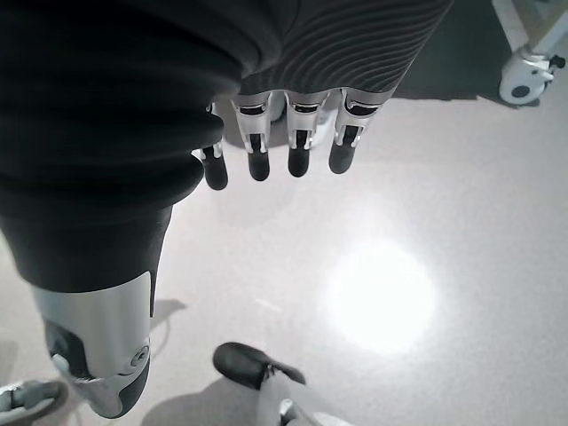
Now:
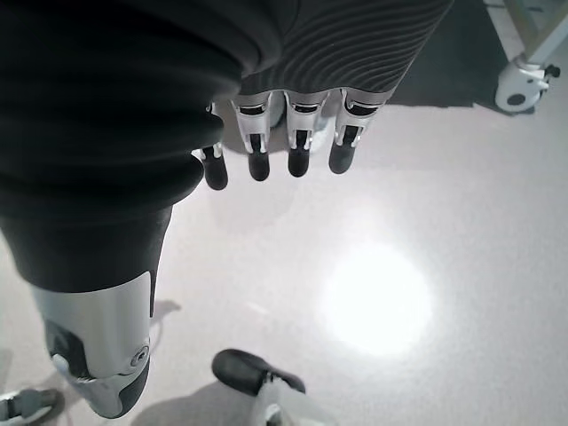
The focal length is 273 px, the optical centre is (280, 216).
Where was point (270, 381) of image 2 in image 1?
[272, 374]
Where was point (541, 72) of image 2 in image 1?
[546, 63]
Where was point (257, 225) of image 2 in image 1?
[258, 220]
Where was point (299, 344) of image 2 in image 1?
[300, 338]
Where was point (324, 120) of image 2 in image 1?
[325, 113]
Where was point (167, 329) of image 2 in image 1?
[168, 322]
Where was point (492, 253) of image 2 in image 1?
[495, 247]
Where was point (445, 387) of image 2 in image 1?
[447, 381]
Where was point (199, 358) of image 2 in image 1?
[200, 350]
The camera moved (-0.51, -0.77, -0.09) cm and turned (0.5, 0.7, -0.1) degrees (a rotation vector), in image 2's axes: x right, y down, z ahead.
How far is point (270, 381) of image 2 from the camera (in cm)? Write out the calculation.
Match in image 1: (272, 374)
Lens distortion: small
Without the rotation = (272, 374) rotated by (-0.5, -0.7, 0.1) degrees = (268, 377)
Shift in y = 377 - 381 = -4 px, too small to triangulate
Depth by eye ≈ 52.9 cm
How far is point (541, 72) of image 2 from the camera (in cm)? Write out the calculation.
Match in image 1: (546, 63)
Lens distortion: small
Without the rotation = (546, 63) rotated by (-0.5, -0.7, 0.1) degrees = (539, 68)
Shift in y = 68 - 72 = -4 px, too small to triangulate
Depth by eye ≈ 62.1 cm
